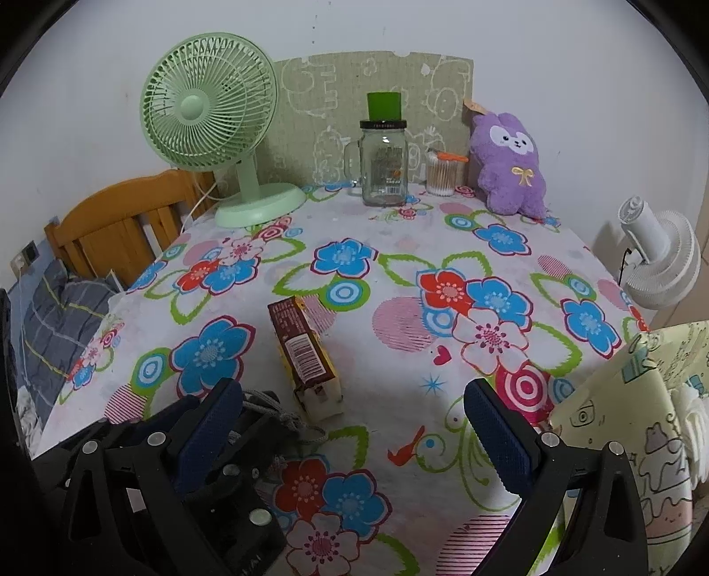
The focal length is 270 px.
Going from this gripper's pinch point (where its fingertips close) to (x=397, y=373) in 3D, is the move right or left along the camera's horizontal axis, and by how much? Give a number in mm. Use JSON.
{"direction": "right", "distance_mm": 31}

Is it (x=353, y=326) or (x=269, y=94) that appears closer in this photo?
(x=353, y=326)

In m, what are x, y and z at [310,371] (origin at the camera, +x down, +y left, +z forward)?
(0.035, 0.022, 0.137)

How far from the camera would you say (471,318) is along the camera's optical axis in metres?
0.22

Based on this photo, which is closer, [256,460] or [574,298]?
[256,460]

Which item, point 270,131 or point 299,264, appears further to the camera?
point 270,131

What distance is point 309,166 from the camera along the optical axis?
504 millimetres

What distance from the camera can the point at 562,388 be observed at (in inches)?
6.19

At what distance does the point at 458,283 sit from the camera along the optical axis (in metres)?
0.26

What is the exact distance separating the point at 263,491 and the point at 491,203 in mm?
469

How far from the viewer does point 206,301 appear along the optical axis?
265 mm

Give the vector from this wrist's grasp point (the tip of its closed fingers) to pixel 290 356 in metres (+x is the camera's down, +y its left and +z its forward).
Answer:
(-0.007, 0.035, 0.017)

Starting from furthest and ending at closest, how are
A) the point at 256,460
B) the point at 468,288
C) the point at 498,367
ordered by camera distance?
the point at 468,288, the point at 498,367, the point at 256,460

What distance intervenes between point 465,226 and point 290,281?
249 millimetres

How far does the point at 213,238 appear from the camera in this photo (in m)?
0.38

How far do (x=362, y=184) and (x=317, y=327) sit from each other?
0.27m

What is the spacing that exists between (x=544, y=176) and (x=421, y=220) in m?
0.38

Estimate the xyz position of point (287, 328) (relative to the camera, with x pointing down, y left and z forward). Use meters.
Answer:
(0.015, 0.039, 0.160)

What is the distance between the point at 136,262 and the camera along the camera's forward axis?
2.115 ft

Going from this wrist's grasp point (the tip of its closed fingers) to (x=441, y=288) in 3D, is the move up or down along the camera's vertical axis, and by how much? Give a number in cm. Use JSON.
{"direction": "up", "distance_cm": 5.1}

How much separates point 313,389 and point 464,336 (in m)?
0.13

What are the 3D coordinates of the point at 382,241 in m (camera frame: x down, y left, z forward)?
(-0.076, -0.036, 0.327)

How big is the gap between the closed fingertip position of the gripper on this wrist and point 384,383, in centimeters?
6.1

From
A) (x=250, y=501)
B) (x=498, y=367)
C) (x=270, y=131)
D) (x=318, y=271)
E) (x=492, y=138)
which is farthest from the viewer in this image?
(x=270, y=131)

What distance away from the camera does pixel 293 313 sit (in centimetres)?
16.8

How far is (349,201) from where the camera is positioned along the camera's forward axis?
43.9cm

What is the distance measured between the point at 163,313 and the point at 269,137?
1.337 ft
